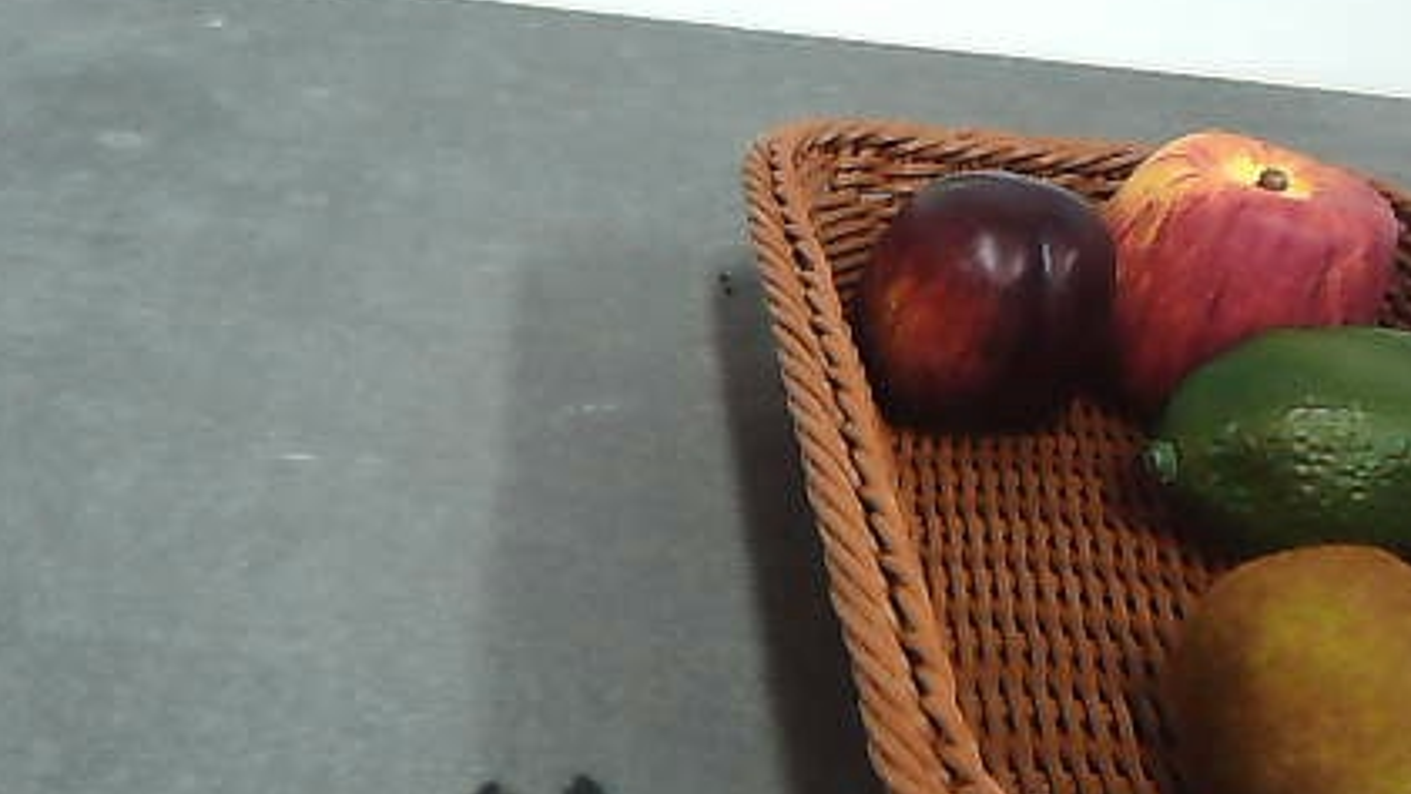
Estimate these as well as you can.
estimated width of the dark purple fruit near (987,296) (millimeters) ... 60
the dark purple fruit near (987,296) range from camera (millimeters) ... 360
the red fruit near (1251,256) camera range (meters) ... 0.359
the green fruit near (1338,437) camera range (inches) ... 12.7
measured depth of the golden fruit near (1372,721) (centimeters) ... 24.3
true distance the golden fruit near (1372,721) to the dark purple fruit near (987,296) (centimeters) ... 14.4
